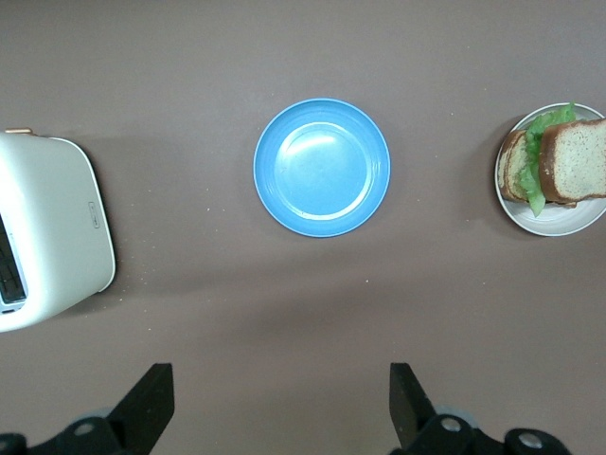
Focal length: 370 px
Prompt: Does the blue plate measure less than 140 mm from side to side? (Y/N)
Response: N

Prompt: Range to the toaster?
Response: 416 mm

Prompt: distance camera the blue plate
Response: 543 mm

